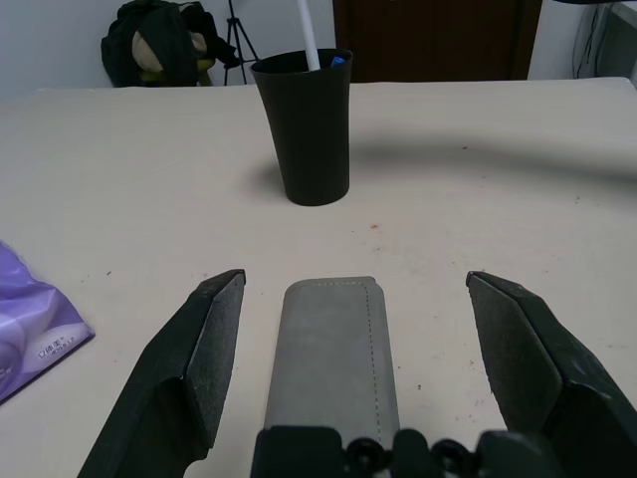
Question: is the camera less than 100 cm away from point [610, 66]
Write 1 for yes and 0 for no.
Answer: 0

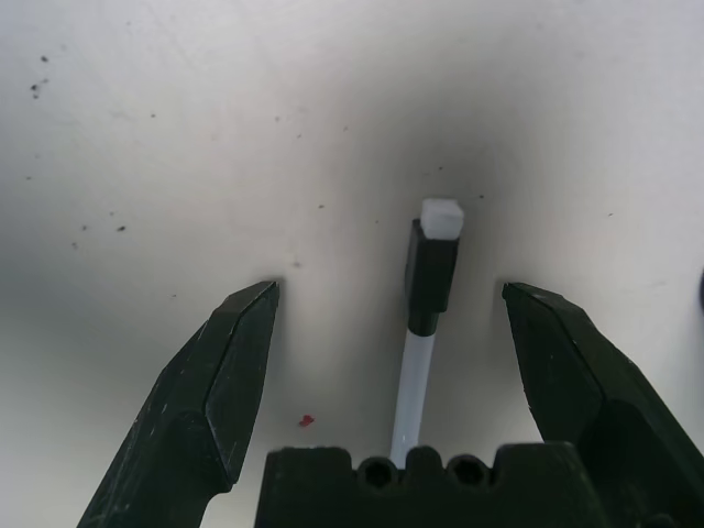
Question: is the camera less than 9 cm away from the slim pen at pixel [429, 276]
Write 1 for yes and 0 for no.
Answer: 0

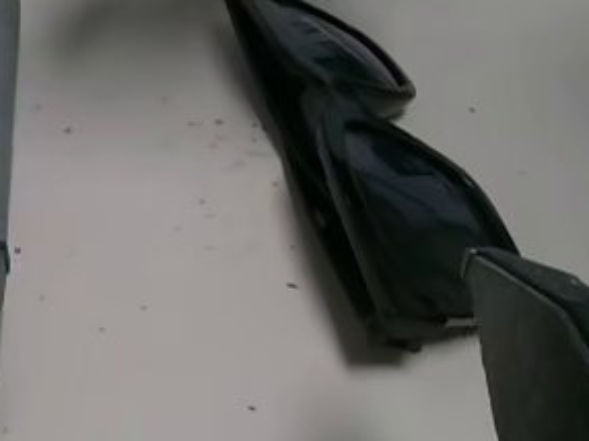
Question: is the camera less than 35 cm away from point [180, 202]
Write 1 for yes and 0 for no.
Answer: 1

